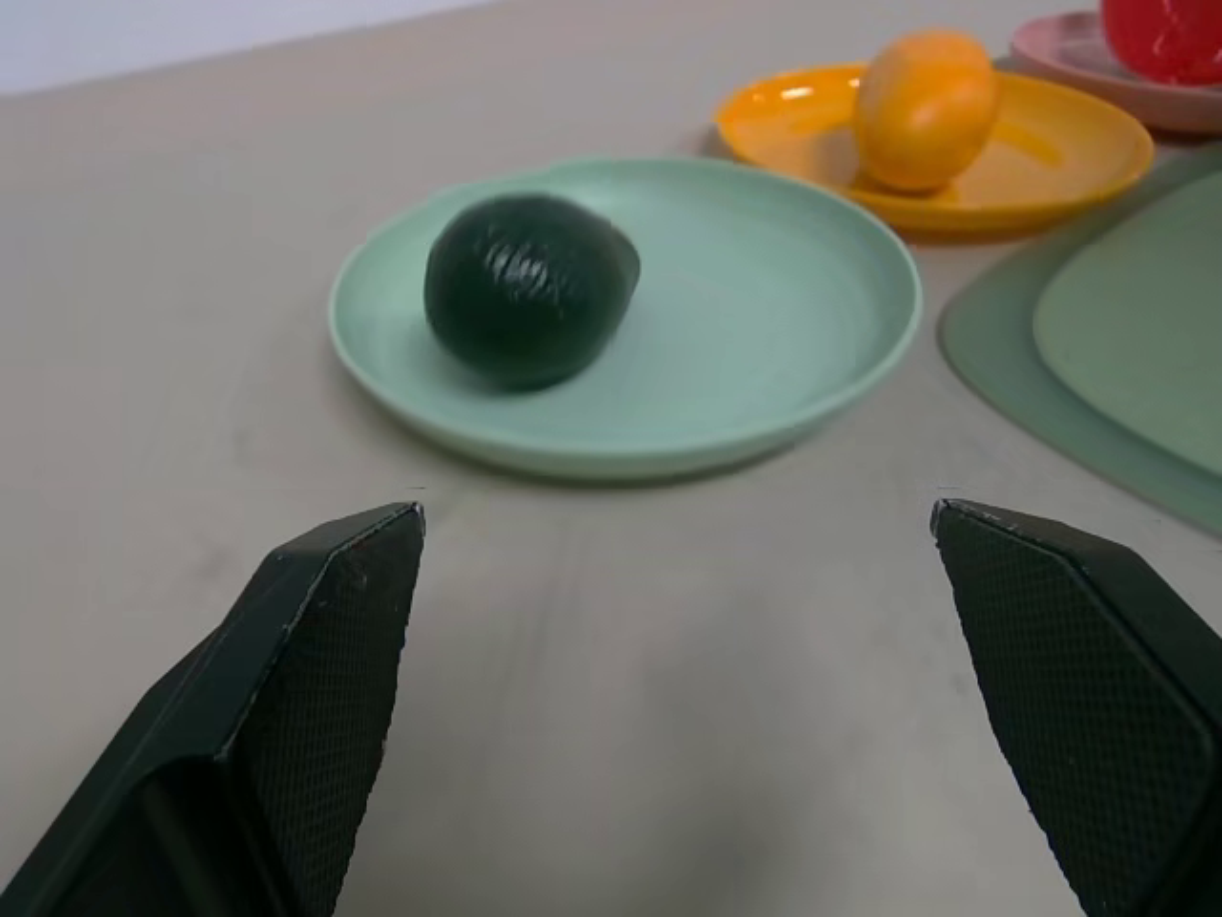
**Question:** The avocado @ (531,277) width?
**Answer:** Something like 5.8 centimeters.

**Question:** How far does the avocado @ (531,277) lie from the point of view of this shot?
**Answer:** Approximately 20.6 centimeters.

